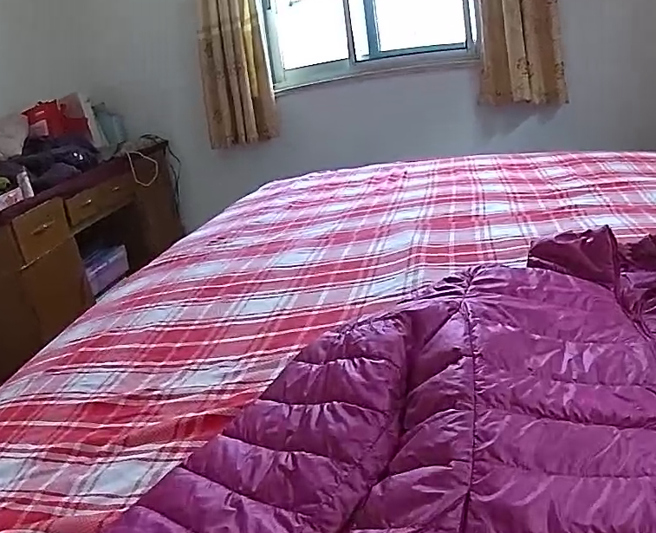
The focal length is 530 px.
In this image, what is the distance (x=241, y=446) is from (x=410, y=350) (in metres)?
0.150

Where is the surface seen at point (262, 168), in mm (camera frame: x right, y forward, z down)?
(-330, 2576, -481)

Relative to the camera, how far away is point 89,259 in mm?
2131

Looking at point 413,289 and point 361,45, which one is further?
point 361,45

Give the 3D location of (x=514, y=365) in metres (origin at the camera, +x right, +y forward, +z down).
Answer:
(0.132, 0.360, 0.069)

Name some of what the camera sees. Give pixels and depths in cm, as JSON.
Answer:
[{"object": "wooden desk", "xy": [45, 263], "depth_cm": 178.5}]

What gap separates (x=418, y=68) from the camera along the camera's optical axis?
226.3cm

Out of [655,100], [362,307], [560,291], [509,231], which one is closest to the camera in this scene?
[560,291]

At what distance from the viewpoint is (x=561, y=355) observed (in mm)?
371

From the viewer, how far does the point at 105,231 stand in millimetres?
2365

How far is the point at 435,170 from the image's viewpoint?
136.6cm

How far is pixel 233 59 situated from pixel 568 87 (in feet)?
4.824

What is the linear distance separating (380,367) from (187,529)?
18.0cm

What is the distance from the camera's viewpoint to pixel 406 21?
2294 millimetres

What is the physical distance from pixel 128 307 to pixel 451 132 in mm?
1839

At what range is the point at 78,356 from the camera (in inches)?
26.09

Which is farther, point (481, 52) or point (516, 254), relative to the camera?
point (481, 52)

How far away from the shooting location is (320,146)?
97.61 inches
